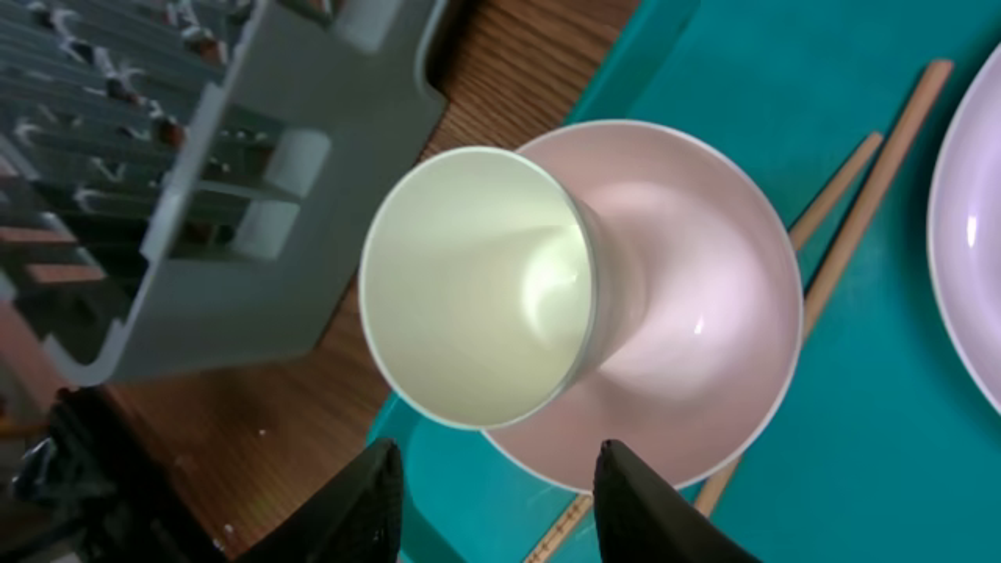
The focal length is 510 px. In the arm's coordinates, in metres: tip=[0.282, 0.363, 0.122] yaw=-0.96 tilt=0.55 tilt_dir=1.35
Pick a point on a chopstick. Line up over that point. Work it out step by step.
Chopstick: pixel (936, 72)
Going straight down, the gripper lands at: (547, 416)
Gap right in the image ≈ 0.104 m
Gap up in the image ≈ 0.100 m
Image right, in the arm's axes = (cos(yaw), sin(yaw)) = (cos(-0.96), sin(-0.96)) = (0.574, -0.819)
Image up, in the arm's axes = (-sin(yaw), cos(yaw)) = (0.819, 0.574)
Move = gap right * image right + gap up * image up = 0.104 * (0.574, -0.819) + 0.100 * (0.819, 0.574) = (0.142, -0.028) m
Goal = tip + move = (0.282, 0.363) + (0.142, -0.028) = (0.424, 0.335) m
Length of the move = sqrt(0.142^2 + (-0.028)^2) = 0.145 m
Lined up already (within 0.02 m)? 0.145 >= 0.02, so no
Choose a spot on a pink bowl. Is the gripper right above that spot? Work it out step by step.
Pink bowl: pixel (682, 396)
Going straight down, the gripper lands at: (547, 416)
Gap right in the image ≈ 0.029 m
Gap up in the image ≈ -0.009 m (as if seen from straight overhead; perspective puts the point's pixel above the landing spot)
Image right, in the arm's axes = (cos(yaw), sin(yaw)) = (cos(-0.96), sin(-0.96)) = (0.574, -0.819)
Image up, in the arm's axes = (-sin(yaw), cos(yaw)) = (0.819, 0.574)
Move = gap right * image right + gap up * image up = 0.029 * (0.574, -0.819) + (-0.009) * (0.819, 0.574) = (0.009, -0.029) m
Goal = tip + move = (0.282, 0.363) + (0.009, -0.029) = (0.291, 0.334) m
Length of the move = sqrt(0.009^2 + (-0.029)^2) = 0.030 m
Lined up (within 0.02 m)? 0.030 >= 0.02, so no
